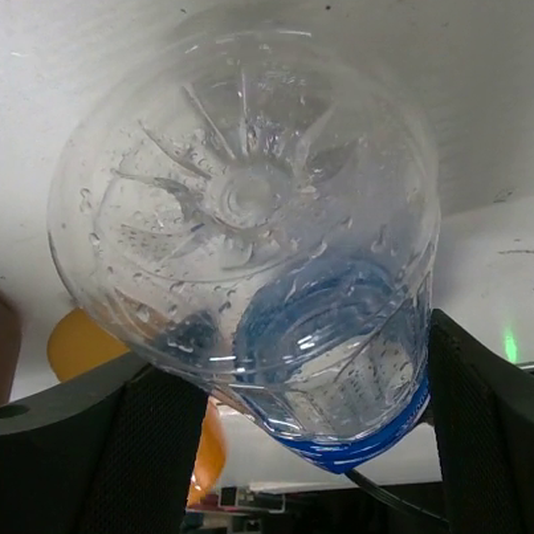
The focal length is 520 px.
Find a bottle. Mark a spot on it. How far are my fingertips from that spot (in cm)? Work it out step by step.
Where the fingertips would meet: at (321, 321), depth ≈ 14.9 cm
Bottle: at (244, 215), depth ≈ 12.9 cm
Ahead = object depth - fingertip depth = 12.9 - 14.9 = -2.0 cm
Right of the fingertips ≈ -1.8 cm
Down from the fingertips ≈ -2.9 cm
Distance = sqrt(ahead^2 + right^2 + down^2) = sqrt((-2.0)^2 + (-1.8)^2 + (-2.9)^2) = 4.0 cm
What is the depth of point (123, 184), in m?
0.13
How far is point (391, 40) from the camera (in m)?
0.11
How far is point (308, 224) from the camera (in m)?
0.13
